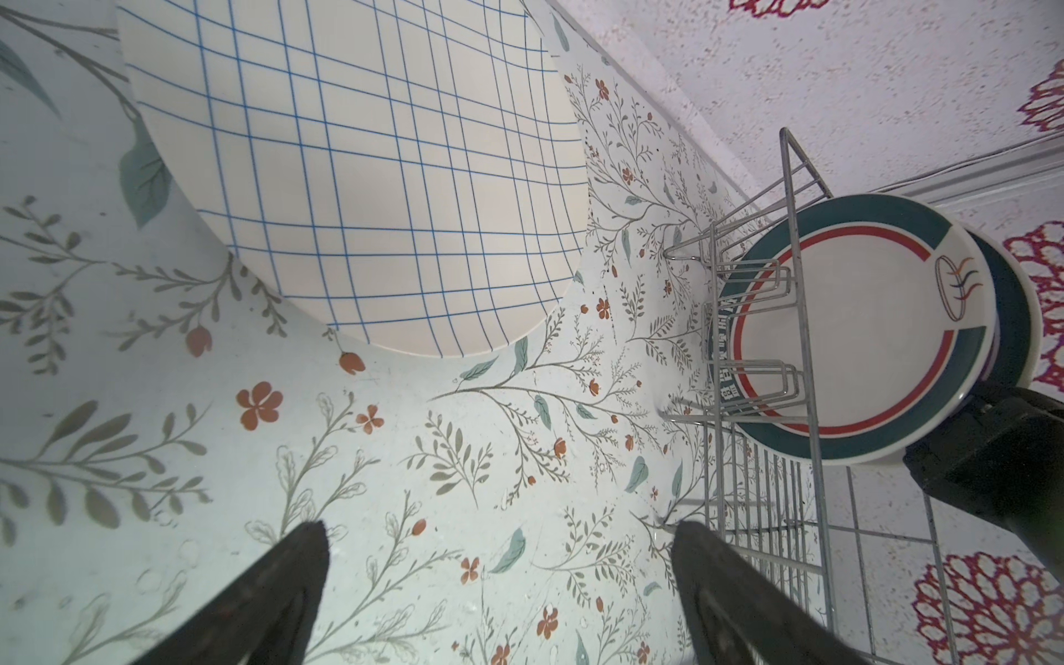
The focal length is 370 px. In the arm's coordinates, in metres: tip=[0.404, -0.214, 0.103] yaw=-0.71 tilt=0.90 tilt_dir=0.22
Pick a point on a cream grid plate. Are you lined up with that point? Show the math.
Cream grid plate: at (356, 173)
Spot straight below the gripper: (379, 485)
Offset right in the image ≈ -0.024 m
Offset up in the image ≈ 0.137 m
Image right, in the arm's axes = (cos(yaw), sin(yaw)) = (cos(-0.71), sin(-0.71)) = (0.758, -0.652)
Image up, in the arm's axes = (-sin(yaw), cos(yaw)) = (0.652, 0.758)
Move = offset right · image right + offset up · image up = -0.024 · (0.758, -0.652) + 0.137 · (0.652, 0.758) = (0.071, 0.119) m
Target = tip + move = (0.404, -0.214) + (0.071, 0.119) = (0.475, -0.095) m
Length of the move = √(0.071² + 0.119²) = 0.139 m
Lined up (within 0.02 m)? 0.139 ≥ 0.02, so no
